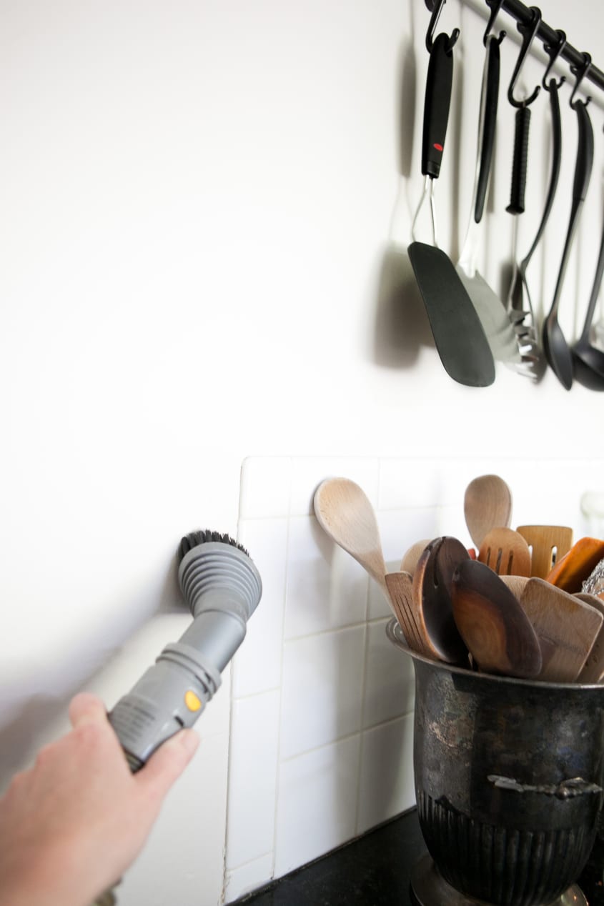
### How far off is pixel (170, 747) from whoever took this picture?
1) 23.3 centimetres
2) 32.7 centimetres
3) 45.8 centimetres
4) 64.4 centimetres
3

### Check whether the distance from the camera to pixel (140, 234) is below 100 centimetres.
1) Yes
2) No
1

### Going by depth from the camera, is the wooden spoon near (439, 599) the nearer one relative to the gray plastic nozzle near (194, 651)?
1) Yes
2) No
2

### Farther one, the hanging black spatula near (432, 261) or the wooden spoon bowl near (493, 622)?
1) the wooden spoon bowl
2) the hanging black spatula
2

